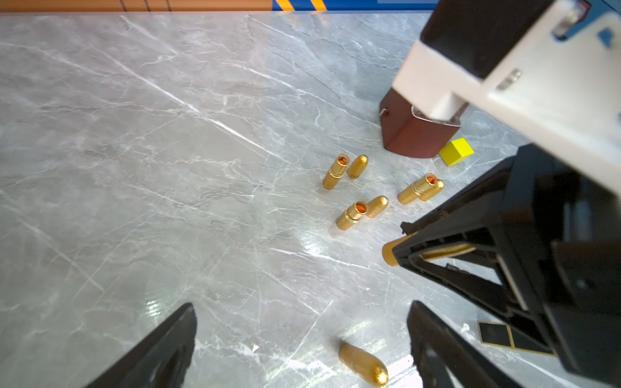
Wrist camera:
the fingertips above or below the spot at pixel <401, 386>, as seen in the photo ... above
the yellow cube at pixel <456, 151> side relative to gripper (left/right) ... right
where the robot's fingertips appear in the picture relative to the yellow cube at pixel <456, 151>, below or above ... below
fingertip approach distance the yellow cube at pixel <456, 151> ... 26.9cm
